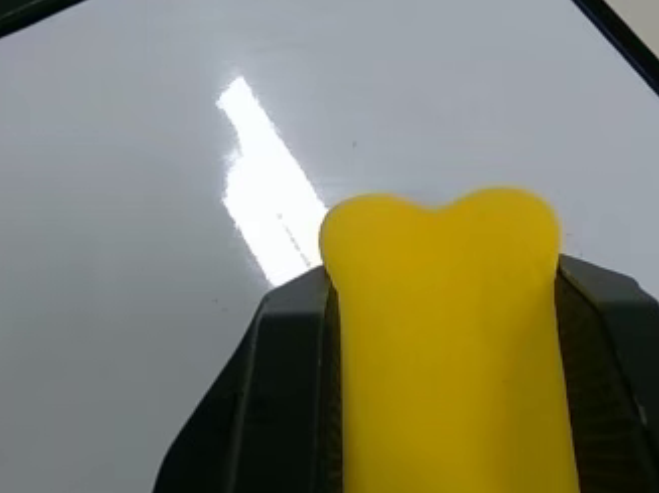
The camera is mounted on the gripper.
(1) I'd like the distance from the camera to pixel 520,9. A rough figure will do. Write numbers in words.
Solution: thirteen centimetres
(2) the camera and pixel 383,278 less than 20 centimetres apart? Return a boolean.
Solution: true
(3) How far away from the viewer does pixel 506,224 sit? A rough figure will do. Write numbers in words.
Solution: ten centimetres
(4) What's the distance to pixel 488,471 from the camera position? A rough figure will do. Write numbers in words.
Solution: eight centimetres
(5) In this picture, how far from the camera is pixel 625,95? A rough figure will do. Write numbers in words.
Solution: twelve centimetres
